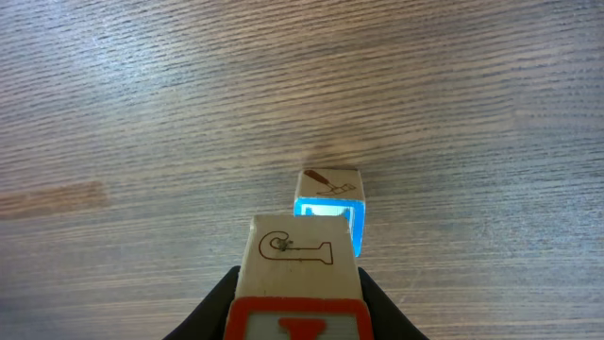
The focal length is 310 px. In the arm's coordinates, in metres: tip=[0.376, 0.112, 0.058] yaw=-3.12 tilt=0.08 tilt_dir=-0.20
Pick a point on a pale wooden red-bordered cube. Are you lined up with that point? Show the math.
Pale wooden red-bordered cube: at (298, 253)
Spot straight below the gripper: (305, 218)
Error right in the image ≈ 0.000 m
Error up in the image ≈ 0.017 m (as if seen from straight overhead; perspective puts the point's pixel below the landing spot)
Image right, in the arm's axes = (cos(yaw), sin(yaw)) = (cos(-3.12), sin(-3.12)) = (-1.000, -0.022)
Image up, in the arm's axes = (-sin(yaw), cos(yaw)) = (0.022, -1.000)
Move = error right * image right + error up * image up = 0.000 * (-1.000, -0.022) + 0.017 * (0.022, -1.000) = (0.000, -0.017) m
Goal = tip + move = (0.376, 0.112) + (0.000, -0.017) = (0.376, 0.095) m
Length of the move = sqrt(0.000^2 + (-0.017)^2) = 0.017 m
Lined up (within 0.02 m)? 0.017 < 0.02, so yes
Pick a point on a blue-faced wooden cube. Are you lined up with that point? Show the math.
Blue-faced wooden cube: at (331, 206)
Spot straight below the gripper: (305, 218)
Error right in the image ≈ 0.010 m
Error up in the image ≈ 0.005 m
Image right, in the arm's axes = (cos(yaw), sin(yaw)) = (cos(-3.12), sin(-3.12)) = (-1.000, -0.022)
Image up, in the arm's axes = (-sin(yaw), cos(yaw)) = (0.022, -1.000)
Move = error right * image right + error up * image up = 0.010 * (-1.000, -0.022) + 0.005 * (0.022, -1.000) = (-0.010, -0.005) m
Goal = tip + move = (0.376, 0.112) + (-0.010, -0.005) = (0.366, 0.107) m
Length of the move = sqrt((-0.010)^2 + (-0.005)^2) = 0.011 m
Lined up (within 0.02 m)? 0.011 < 0.02, so yes
